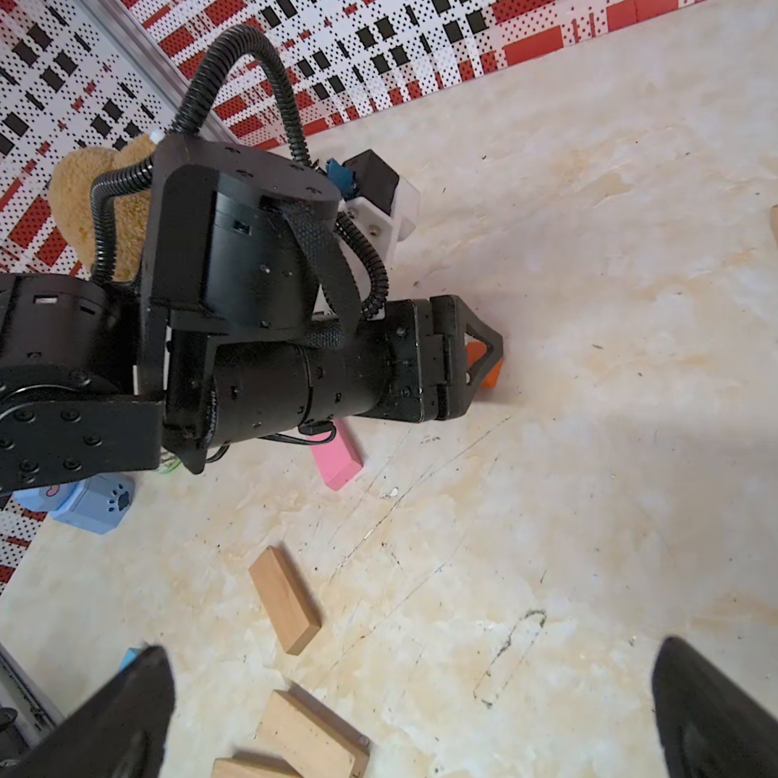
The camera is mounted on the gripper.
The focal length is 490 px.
1. Which way to the pink block at (337, 454) from the tool tip, left or right?
Left.
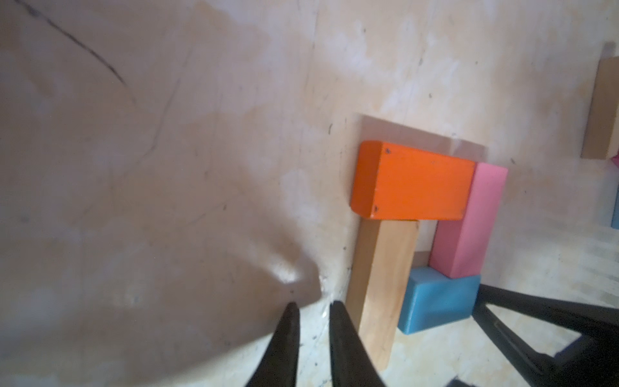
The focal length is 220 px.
2. Which way to the blue block at (439, 299) from the tool tip, left or right?
Right.
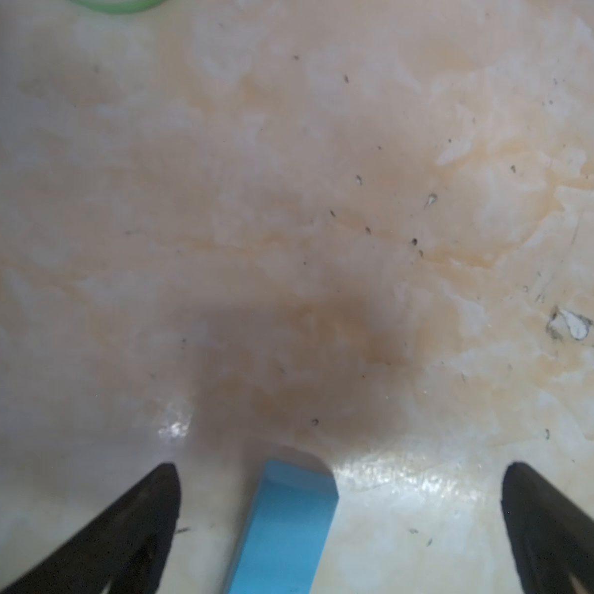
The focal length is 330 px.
3. Which way to the blue block at (279, 549) from the tool tip, left or right?
Left.
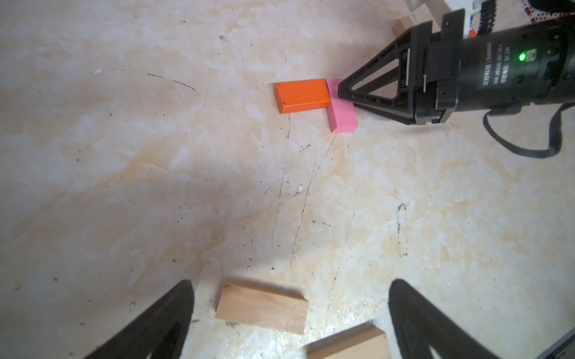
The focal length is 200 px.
4. Which way to the pink block at (342, 116) from the tool tip, left or right?
Right.
